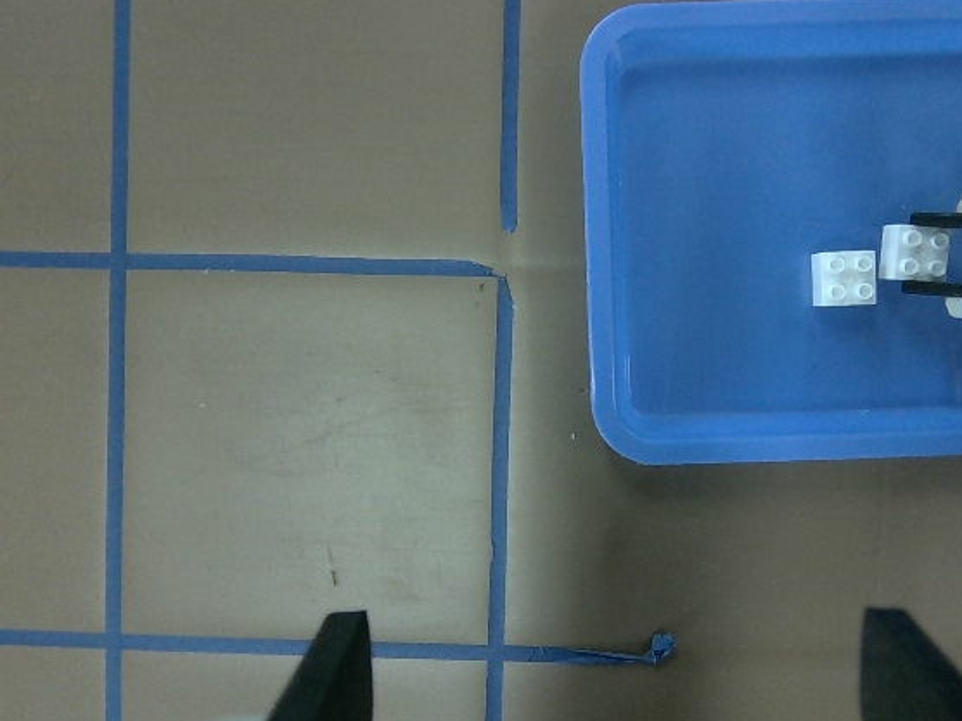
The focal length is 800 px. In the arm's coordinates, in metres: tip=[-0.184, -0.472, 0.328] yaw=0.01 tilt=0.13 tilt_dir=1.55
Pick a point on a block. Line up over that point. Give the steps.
Block: pixel (843, 275)
Where the gripper would land: (582, 431)
Offset right in the image ≈ 0.155 m
Offset up in the image ≈ 0.090 m
Image right, in the arm's axes = (cos(yaw), sin(yaw)) = (cos(0.01), sin(0.01)) = (1.000, 0.010)
Image up, in the arm's axes = (-sin(yaw), cos(yaw)) = (-0.010, 1.000)
Move = offset right × image right + offset up × image up = 0.155 × (1.000, 0.010) + 0.090 × (-0.010, 1.000) = (0.154, 0.092) m
Goal = tip + move = (-0.184, -0.472) + (0.154, 0.092) = (-0.030, -0.380) m
Length of the move = √(0.154² + 0.092²) = 0.179 m
Lined up already (within 0.02 m)? 0.179 ≥ 0.02, so no
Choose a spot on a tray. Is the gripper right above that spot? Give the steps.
Tray: pixel (758, 132)
Where the gripper would land: (582, 431)
Offset right in the image ≈ 0.112 m
Offset up in the image ≈ 0.180 m
Image right, in the arm's axes = (cos(yaw), sin(yaw)) = (cos(0.01), sin(0.01)) = (1.000, 0.010)
Image up, in the arm's axes = (-sin(yaw), cos(yaw)) = (-0.010, 1.000)
Move = offset right × image right + offset up × image up = 0.112 × (1.000, 0.010) + 0.180 × (-0.010, 1.000) = (0.110, 0.181) m
Goal = tip + move = (-0.184, -0.472) + (0.110, 0.181) = (-0.074, -0.291) m
Length of the move = √(0.110² + 0.181²) = 0.212 m
Lined up (within 0.02 m)? 0.212 ≥ 0.02, so no
